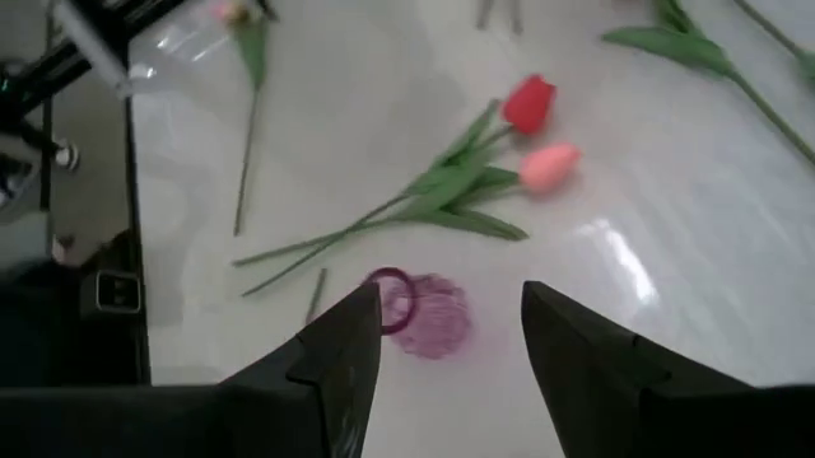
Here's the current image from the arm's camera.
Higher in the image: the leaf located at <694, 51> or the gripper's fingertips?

In the image, the leaf located at <694, 51> appears higher than the gripper's fingertips.

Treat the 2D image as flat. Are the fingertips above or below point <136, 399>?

In the 2D image, the fingertips are above point <136, 399>.

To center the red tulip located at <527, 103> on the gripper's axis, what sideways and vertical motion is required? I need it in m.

It's 0.078 m right and 0.036 m up.

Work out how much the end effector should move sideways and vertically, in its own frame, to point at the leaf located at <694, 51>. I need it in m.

It's 0.199 m right and 0.075 m up in the gripper's frame.

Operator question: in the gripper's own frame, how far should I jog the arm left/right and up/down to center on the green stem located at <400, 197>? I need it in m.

Shift 0.024 m left and 0.048 m down.

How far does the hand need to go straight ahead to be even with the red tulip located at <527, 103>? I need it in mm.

Estimated 241 mm.

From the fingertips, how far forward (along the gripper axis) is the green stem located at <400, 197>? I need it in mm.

About 266 mm.

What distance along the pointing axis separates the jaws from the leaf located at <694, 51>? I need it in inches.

Approximately 9.4 in.

